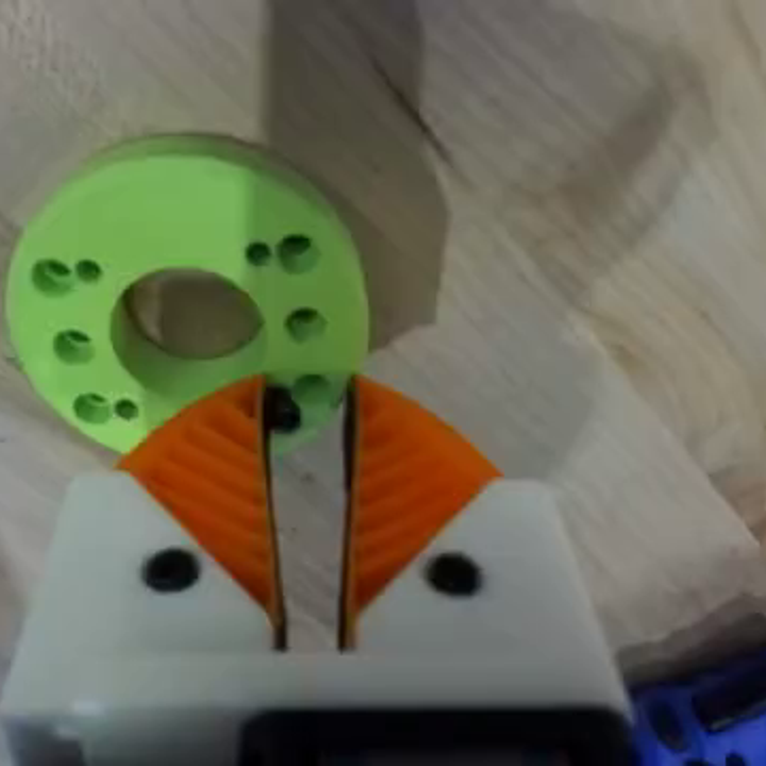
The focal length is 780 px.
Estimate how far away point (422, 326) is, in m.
0.21
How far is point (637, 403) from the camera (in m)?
0.23
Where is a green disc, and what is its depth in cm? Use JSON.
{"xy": [181, 203], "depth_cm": 17.2}
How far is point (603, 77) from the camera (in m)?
0.18
